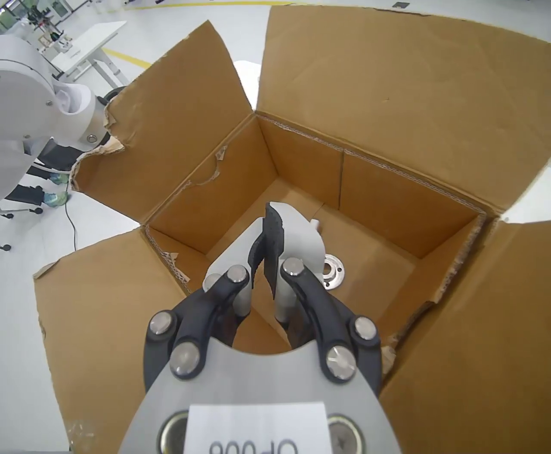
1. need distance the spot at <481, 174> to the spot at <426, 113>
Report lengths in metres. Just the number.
0.066
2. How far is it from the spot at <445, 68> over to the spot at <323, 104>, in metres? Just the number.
0.111
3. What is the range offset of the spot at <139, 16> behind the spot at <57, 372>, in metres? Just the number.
3.269
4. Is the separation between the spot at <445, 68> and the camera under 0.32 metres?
Yes
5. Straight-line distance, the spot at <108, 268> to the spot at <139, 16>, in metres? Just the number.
5.389
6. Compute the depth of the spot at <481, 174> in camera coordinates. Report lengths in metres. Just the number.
0.150
